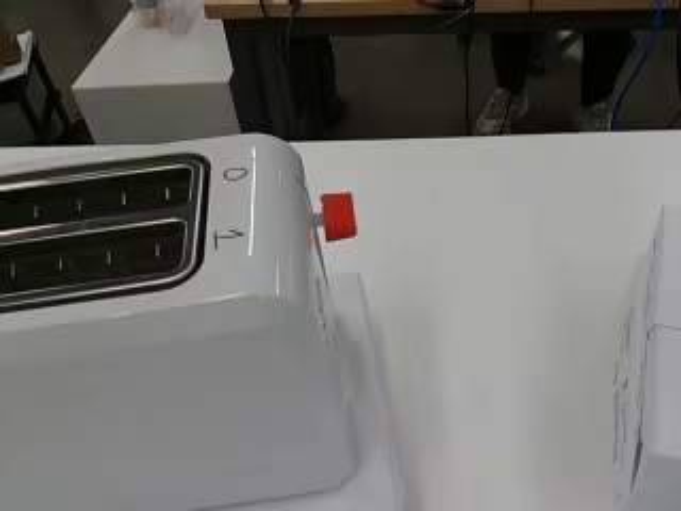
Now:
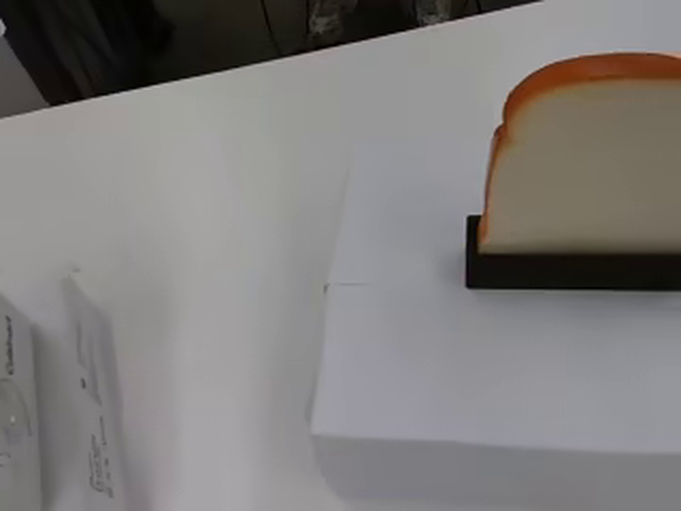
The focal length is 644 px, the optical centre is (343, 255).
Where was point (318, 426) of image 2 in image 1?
[661, 448]
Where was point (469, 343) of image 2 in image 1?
out of view
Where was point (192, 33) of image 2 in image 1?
[366, 112]
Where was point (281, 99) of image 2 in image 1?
[542, 165]
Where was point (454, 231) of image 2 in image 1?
out of view
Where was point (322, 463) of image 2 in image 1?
[636, 492]
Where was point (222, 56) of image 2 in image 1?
[391, 137]
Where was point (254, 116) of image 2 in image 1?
[515, 175]
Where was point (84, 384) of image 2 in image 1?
[377, 371]
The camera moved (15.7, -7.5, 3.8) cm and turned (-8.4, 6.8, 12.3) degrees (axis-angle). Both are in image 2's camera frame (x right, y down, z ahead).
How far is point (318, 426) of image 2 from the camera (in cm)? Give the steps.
Match in image 1: (661, 448)
Lens distortion: small
Without the rotation = (661, 448) rotated by (8.4, -6.8, -12.3) degrees = (586, 284)
Parallax in x = 586 - 318 = 268 px
Pixels from centre = 586 - 343 = 243 px
Depth = (focal length * move right - pixels from centre * move ahead) / parallax = (644 * 15.7 - 243 * 3.8) / 268 = (10110.8 - 923.4) / 268 = 9187.4 / 268 = 34.3 cm
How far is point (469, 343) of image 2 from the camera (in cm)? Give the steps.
Match in image 1: out of view, so can't triangulate
Estimated depth: about 36.3 cm
